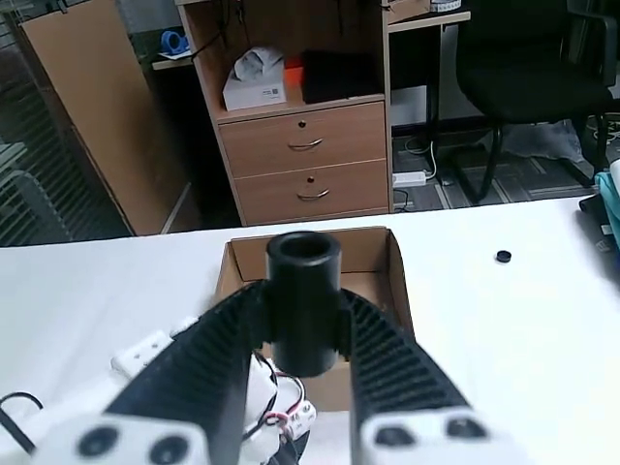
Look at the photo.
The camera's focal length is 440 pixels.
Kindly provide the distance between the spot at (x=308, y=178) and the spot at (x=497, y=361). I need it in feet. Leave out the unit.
3.8
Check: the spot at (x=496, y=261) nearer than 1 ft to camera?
no
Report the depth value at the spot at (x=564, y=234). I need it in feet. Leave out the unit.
1.8
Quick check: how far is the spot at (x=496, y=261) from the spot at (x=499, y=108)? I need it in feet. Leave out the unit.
4.9
